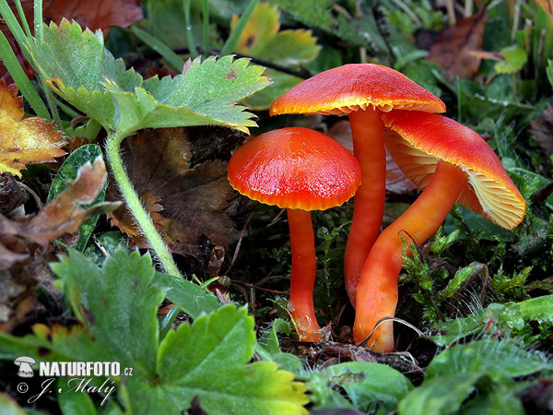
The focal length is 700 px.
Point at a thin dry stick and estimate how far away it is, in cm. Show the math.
Location: (382, 322)
Edges: (356, 344), (410, 323)
Apparent span = √((410 - 356)² + (344 - 323)²) = 58 px
Physical span ≈ 1.1 cm
Distance = focal length · physical span / apparent span = 700 · 1.1 / 58 = 13.3 cm
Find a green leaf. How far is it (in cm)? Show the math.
Location: (138, 96)
Edges: (33, 59), (251, 114)
Apparent span = √((251 - 33)² + (114 - 59)²) = 225 px
Physical span ≈ 3.9 cm
Distance = focal length · physical span / apparent span = 700 · 3.9 / 225 = 12.1 cm
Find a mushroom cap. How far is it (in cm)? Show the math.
Location: (356, 91)
Edges: (273, 102), (437, 97)
Apparent span = √((437 - 273)² + (102 - 97)²) = 164 px
Physical span ≈ 2.9 cm
Distance = focal length · physical span / apparent span = 700 · 2.9 / 164 = 12.4 cm
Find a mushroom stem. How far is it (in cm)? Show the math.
Location: (366, 193)
Edges: (353, 305), (373, 108)
Apparent span = √((373 - 353)² + (305 - 108)²) = 198 px
Physical span ≈ 3.9 cm
Distance = focal length · physical span / apparent span = 700 · 3.9 / 198 = 13.8 cm
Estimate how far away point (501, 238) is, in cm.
14.9
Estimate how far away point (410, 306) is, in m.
0.138
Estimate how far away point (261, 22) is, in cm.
17.5
